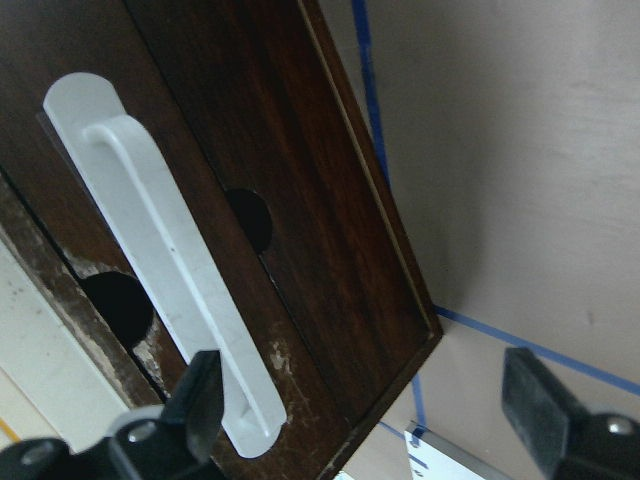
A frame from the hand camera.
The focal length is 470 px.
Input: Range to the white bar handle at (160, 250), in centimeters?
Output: about 19.5cm
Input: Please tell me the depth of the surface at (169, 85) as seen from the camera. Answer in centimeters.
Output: about 21.8cm
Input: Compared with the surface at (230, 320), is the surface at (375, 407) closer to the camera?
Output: no
